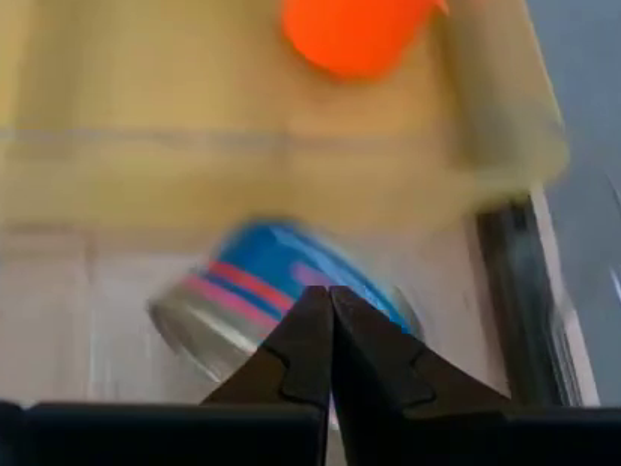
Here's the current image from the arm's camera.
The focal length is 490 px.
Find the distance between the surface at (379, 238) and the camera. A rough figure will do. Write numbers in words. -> Twenty-four centimetres.
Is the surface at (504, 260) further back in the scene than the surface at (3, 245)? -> Yes.
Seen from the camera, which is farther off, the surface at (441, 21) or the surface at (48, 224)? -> The surface at (441, 21).
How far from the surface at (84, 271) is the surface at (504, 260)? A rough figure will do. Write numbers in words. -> Nineteen centimetres.
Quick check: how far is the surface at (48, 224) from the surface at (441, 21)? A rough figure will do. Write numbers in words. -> Twenty-three centimetres.
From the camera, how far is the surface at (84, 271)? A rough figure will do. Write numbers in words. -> Twenty centimetres.
